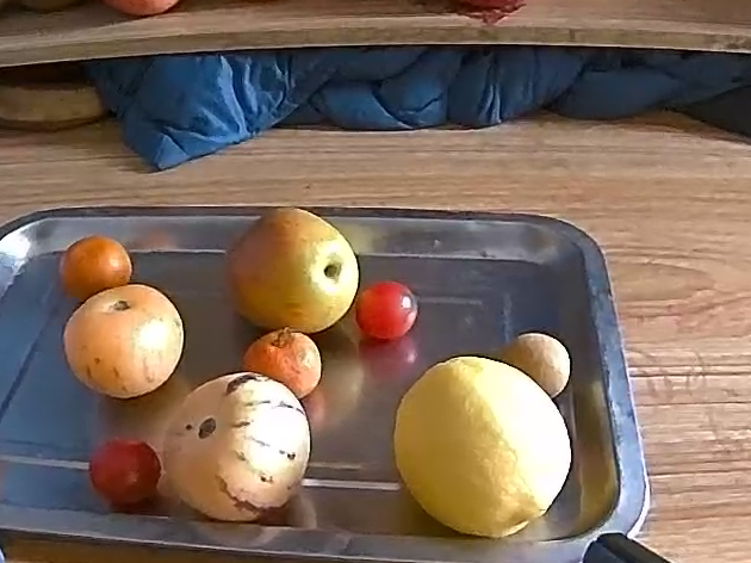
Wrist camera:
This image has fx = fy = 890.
Swinging the camera right or left: which one points it more at the metal tray @ (491, 277)?
A) left
B) right
-> B)
After spinning the image a half circle, would the metal tray @ (491, 277) lie left or right of centre?
A) right
B) left
-> B)
